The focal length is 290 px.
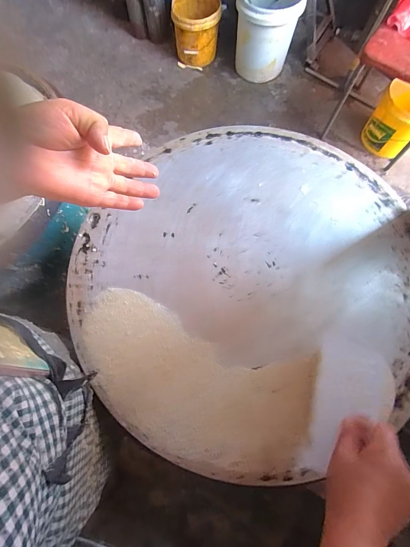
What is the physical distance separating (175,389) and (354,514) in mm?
254

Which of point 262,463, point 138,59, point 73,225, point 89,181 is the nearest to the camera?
point 89,181

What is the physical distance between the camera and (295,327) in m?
0.479

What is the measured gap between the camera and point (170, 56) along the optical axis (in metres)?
1.631

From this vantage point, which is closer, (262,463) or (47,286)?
(262,463)

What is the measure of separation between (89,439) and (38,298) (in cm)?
53.6

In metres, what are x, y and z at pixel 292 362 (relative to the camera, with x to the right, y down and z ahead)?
(0.131, 0.136, 0.464)

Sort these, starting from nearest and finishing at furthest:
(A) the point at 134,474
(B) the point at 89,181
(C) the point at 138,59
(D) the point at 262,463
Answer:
(B) the point at 89,181, (D) the point at 262,463, (A) the point at 134,474, (C) the point at 138,59

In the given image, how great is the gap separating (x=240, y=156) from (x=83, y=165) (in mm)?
407

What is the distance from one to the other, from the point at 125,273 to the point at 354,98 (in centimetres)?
170.3

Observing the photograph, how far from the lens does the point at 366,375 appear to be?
1.530 ft

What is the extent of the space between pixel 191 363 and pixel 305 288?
0.743ft

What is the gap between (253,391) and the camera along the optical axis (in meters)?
0.455

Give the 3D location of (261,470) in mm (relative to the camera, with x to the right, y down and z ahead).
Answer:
(77, 279, 432)

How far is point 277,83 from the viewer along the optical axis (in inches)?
63.54

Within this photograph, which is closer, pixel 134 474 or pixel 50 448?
pixel 50 448

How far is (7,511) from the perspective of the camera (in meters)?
0.165

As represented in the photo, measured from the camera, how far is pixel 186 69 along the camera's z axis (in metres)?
1.675

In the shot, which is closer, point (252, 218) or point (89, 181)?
point (89, 181)

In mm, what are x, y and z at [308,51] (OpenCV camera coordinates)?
(575, -1264, 1639)

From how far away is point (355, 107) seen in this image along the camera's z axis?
5.148ft

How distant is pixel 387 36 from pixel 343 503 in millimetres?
1483

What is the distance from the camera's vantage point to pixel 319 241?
20.83 inches
